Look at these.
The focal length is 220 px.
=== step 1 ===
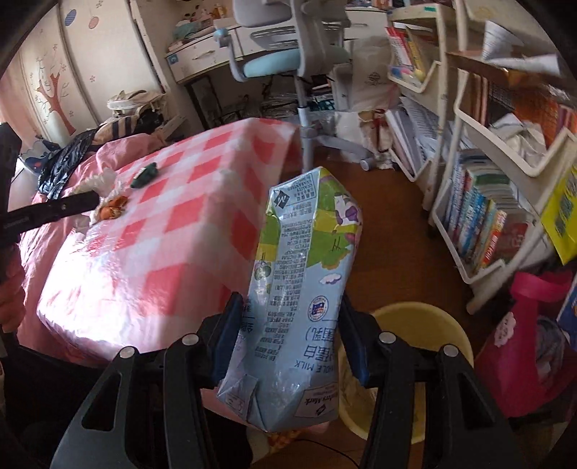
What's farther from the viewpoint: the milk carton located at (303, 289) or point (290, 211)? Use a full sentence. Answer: Between the milk carton located at (303, 289) and point (290, 211), the one lying at greater depth is point (290, 211).
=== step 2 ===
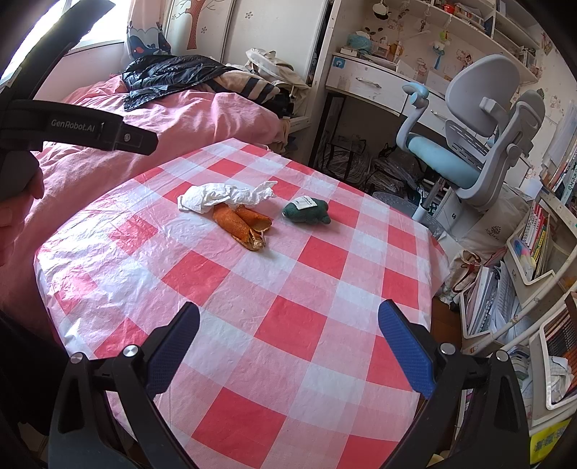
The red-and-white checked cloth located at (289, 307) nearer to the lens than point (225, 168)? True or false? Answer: true
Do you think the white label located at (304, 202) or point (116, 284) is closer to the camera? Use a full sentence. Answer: Between point (116, 284) and the white label located at (304, 202), the nearer to the camera turns out to be point (116, 284).
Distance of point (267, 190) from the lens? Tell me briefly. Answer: Point (267, 190) is at a depth of 300mm.
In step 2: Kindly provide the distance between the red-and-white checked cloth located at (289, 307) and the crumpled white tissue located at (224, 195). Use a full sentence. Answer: The 3D distance between the red-and-white checked cloth located at (289, 307) and the crumpled white tissue located at (224, 195) comes to 165mm.
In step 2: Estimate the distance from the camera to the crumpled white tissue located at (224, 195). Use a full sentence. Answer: The crumpled white tissue located at (224, 195) sits 278mm from the camera.
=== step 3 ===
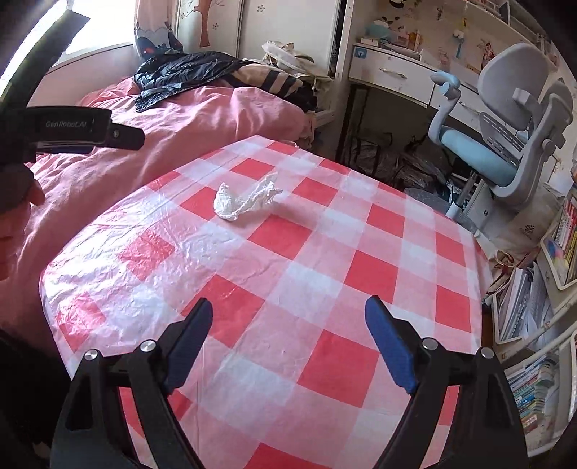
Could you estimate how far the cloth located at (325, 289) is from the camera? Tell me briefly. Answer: The cloth located at (325, 289) sits 204mm from the camera.
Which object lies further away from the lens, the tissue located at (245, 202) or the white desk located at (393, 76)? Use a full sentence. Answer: Of the tissue located at (245, 202) and the white desk located at (393, 76), the more remote from the camera is the white desk.
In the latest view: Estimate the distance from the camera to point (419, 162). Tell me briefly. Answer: Point (419, 162) is at a depth of 1107mm.
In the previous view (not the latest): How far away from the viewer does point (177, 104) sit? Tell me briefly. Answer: The scene depth at point (177, 104) is 498mm.
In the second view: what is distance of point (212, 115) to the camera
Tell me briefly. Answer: The camera's distance to point (212, 115) comes out to 503mm.
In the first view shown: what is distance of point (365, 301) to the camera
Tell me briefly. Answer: The photo places point (365, 301) at a depth of 543mm.
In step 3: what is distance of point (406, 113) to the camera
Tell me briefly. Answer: Point (406, 113) appears at a camera distance of 1134mm.
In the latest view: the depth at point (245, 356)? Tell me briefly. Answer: The camera sees point (245, 356) at a depth of 151mm.
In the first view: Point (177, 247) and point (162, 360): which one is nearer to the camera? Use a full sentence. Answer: In the depth comparison of point (177, 247) and point (162, 360), the closer one is point (162, 360).
